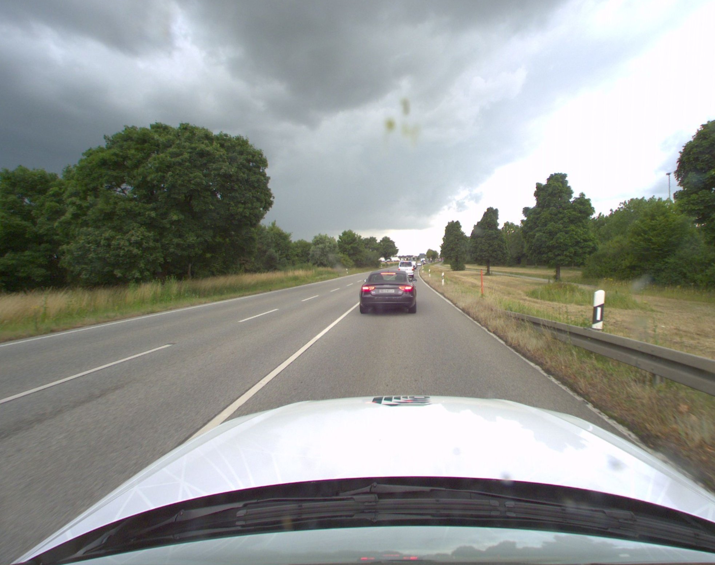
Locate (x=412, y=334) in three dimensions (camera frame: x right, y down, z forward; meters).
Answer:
(1.26, 1.13, 7.83)

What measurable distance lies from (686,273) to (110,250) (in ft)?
139

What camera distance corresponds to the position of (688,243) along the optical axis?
95.4ft

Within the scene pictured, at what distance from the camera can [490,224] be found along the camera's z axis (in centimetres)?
5067

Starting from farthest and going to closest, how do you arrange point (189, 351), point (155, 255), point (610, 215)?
point (610, 215) → point (155, 255) → point (189, 351)

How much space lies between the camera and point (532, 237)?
103 feet

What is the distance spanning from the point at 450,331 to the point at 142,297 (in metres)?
15.3

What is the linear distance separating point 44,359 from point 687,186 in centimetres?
2266

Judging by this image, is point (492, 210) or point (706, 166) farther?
point (492, 210)

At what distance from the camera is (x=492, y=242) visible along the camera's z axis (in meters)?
49.9

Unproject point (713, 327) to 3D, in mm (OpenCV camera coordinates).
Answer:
(13036, 1641, 11624)

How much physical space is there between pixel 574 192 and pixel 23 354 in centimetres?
3560

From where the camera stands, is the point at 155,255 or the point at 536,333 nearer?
the point at 536,333

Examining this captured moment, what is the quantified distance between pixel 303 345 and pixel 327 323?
2.64 m

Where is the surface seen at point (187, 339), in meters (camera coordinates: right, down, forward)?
(-3.57, 1.19, 8.09)

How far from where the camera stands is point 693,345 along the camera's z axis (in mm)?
9277

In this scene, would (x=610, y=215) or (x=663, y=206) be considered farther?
(x=610, y=215)

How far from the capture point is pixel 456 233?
229 feet

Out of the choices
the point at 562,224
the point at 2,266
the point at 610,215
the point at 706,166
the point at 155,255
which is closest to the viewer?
the point at 706,166

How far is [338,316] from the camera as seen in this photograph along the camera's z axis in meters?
10.9

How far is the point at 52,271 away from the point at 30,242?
23.9 ft

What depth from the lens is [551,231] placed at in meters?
29.5

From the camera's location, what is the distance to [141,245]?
19.3m
